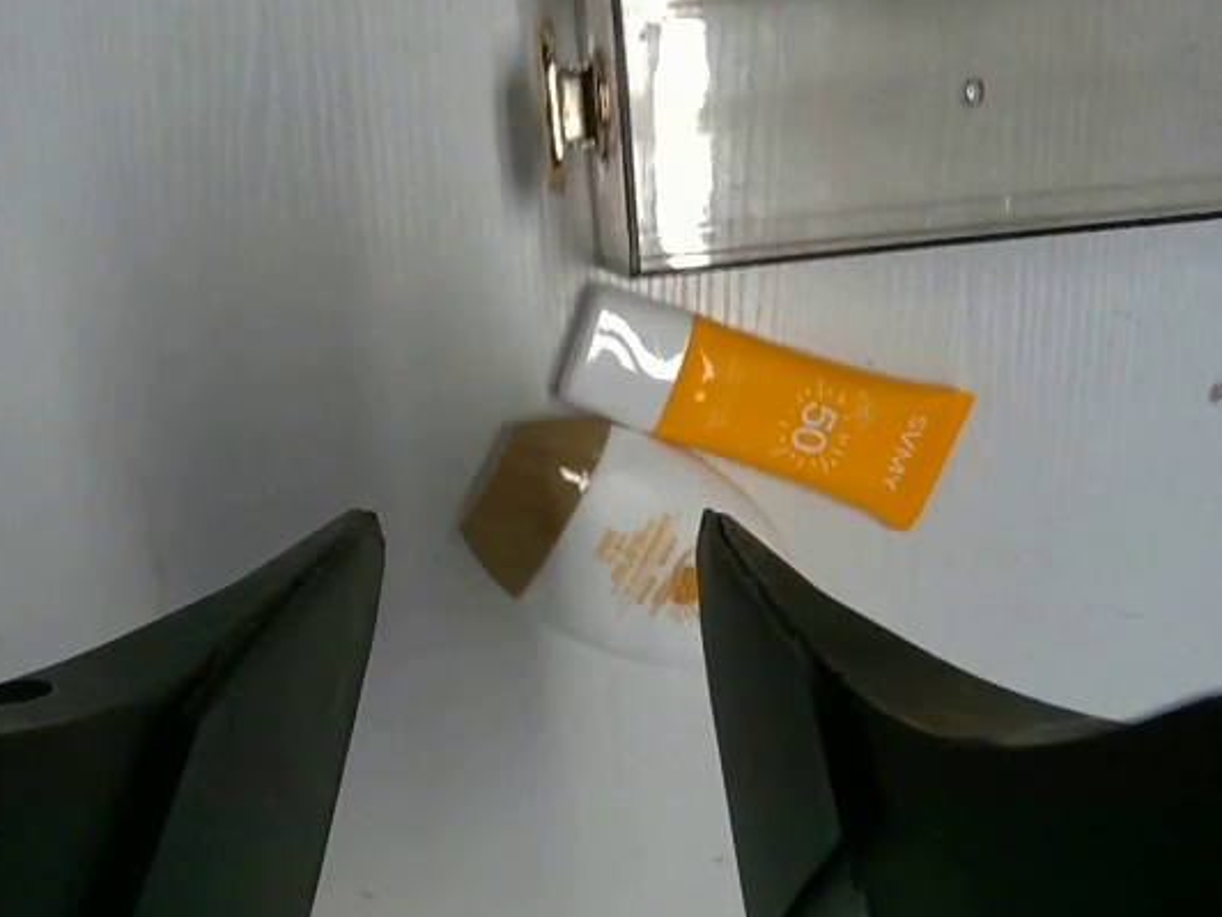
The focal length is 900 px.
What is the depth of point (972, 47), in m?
0.249
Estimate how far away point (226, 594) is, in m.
0.106
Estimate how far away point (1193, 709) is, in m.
0.037
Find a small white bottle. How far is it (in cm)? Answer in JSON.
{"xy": [609, 548], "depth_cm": 24.3}
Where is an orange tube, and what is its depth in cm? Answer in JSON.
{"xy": [782, 414], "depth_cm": 24.7}
